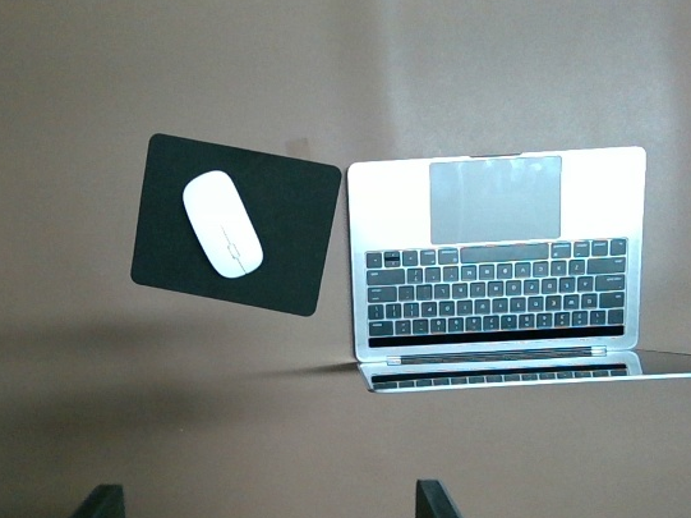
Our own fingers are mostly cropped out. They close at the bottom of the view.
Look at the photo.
Is the laptop less than 0.22 m away from the gripper tips or not?
(a) No (b) Yes
Answer: a
